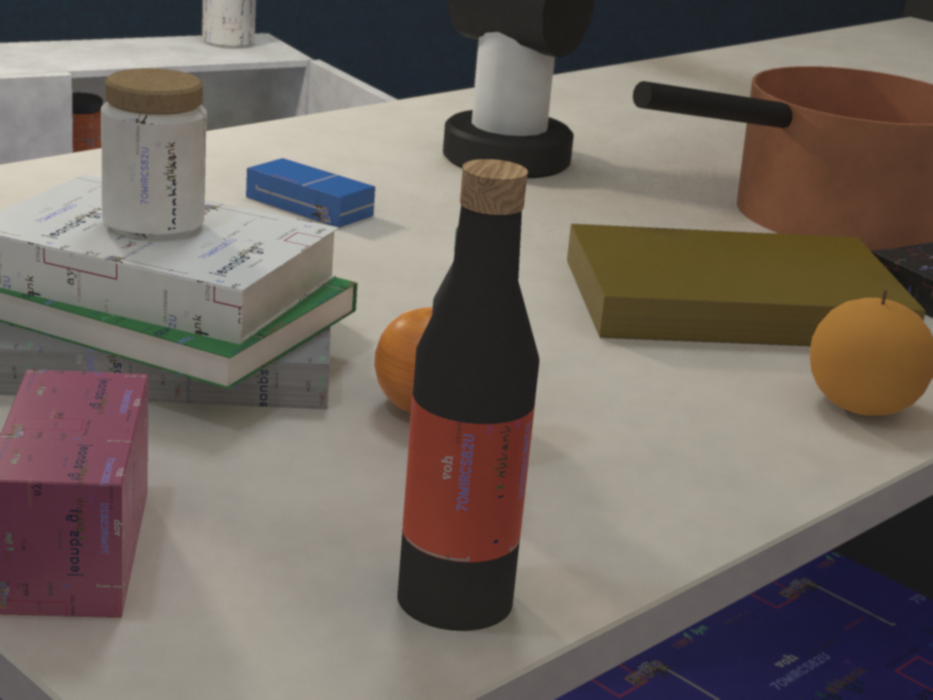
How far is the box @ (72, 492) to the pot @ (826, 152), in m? roughly 0.824m
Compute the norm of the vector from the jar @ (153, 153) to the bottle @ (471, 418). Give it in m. roughly 0.349m
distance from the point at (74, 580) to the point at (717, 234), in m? roughly 0.689m
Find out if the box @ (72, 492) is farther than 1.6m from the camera no
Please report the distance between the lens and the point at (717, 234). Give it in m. roughly 1.315m
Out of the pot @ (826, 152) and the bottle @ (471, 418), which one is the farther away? the pot
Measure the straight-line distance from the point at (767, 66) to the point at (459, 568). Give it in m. roughly 1.388m
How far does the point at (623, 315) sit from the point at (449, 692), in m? roughly 0.466m
